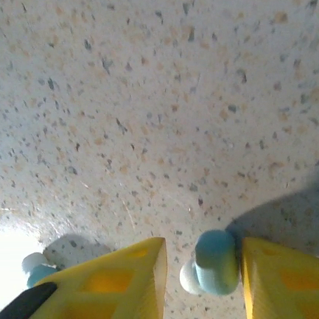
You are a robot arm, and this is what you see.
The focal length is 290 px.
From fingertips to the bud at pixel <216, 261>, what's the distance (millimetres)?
5 mm.
